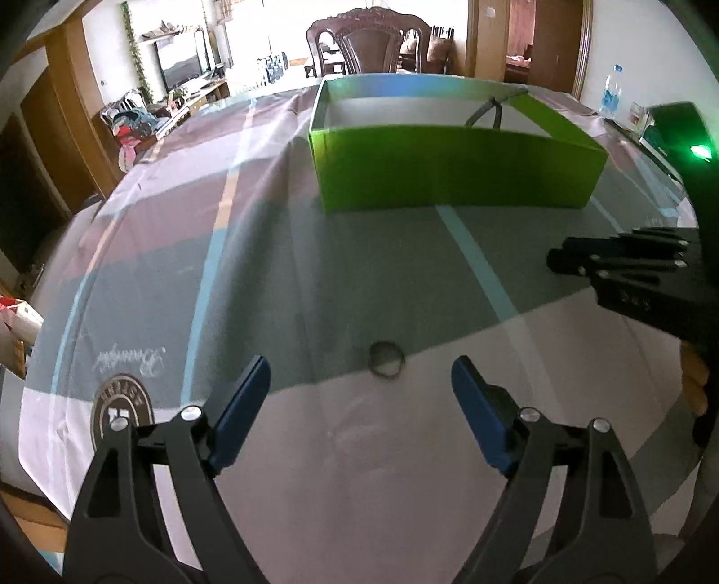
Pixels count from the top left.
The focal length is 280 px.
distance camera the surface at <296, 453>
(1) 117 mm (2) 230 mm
1
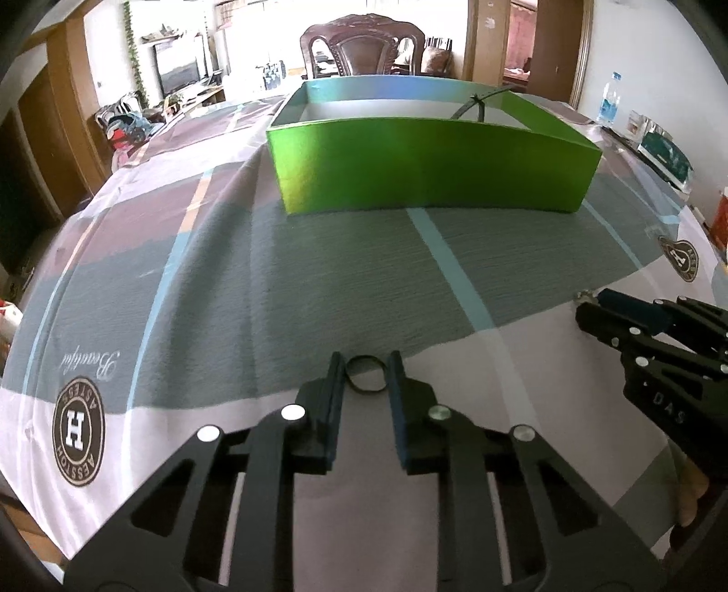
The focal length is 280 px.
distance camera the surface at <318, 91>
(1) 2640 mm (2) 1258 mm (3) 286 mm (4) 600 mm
3
